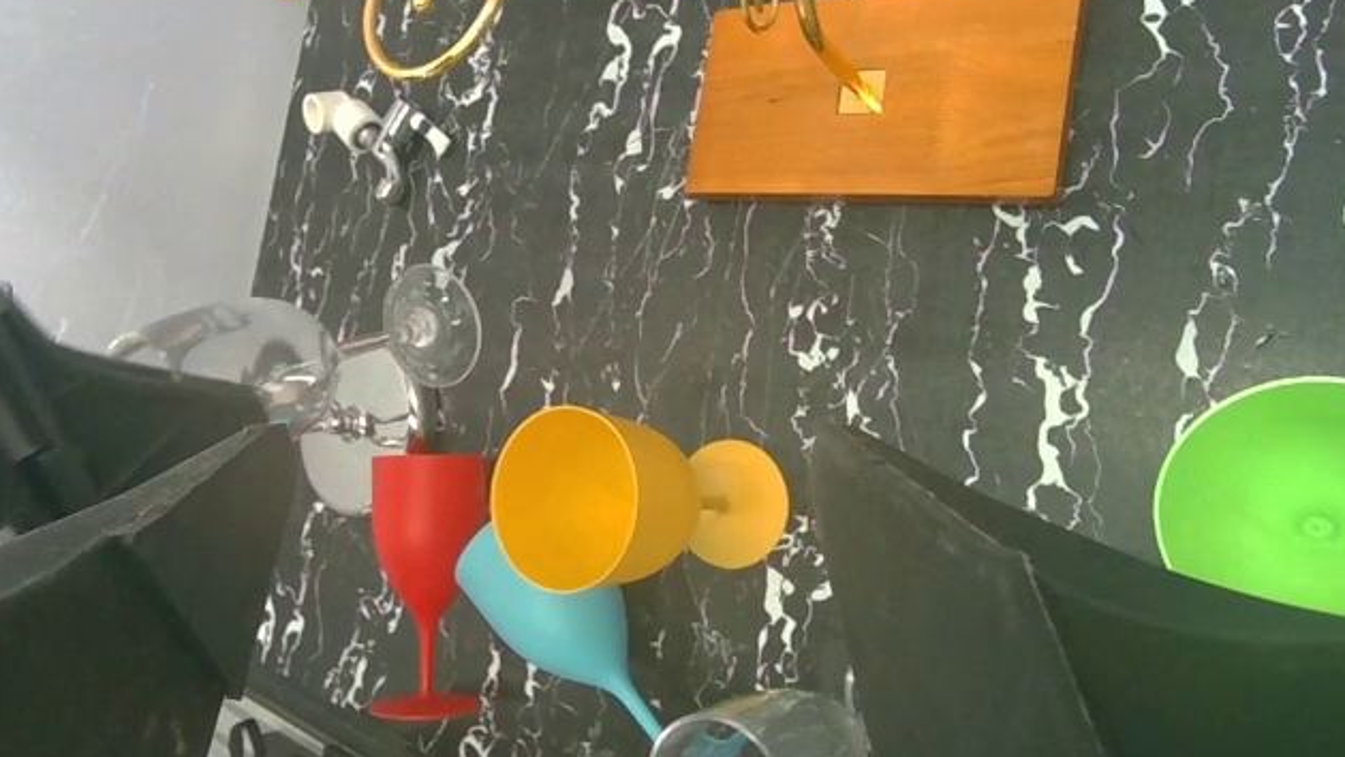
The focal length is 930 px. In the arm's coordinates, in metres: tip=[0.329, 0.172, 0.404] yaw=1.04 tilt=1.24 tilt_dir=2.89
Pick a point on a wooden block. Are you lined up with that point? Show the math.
Wooden block: at (965, 41)
Spot straight below the gripper: (1043, 526)
Offset right in the picture ≈ 0.002 m
Offset up in the picture ≈ 0.250 m
Picture right, in the arm's axes = (cos(yaw), sin(yaw)) = (cos(1.04), sin(1.04)) = (0.506, 0.862)
Picture up, in the arm's axes = (-sin(yaw), cos(yaw)) = (-0.862, 0.506)
Move = offset right · picture right + offset up · picture up = 0.002 · (0.506, 0.862) + 0.250 · (-0.862, 0.506) = (-0.214, 0.128) m
Target = tip + move = (0.329, 0.172) + (-0.214, 0.128) = (0.115, 0.300) m
Length of the move = √((-0.214)² + 0.128²) = 0.249 m
Lined up (within 0.02 m)? 0.249 ≥ 0.02, so no
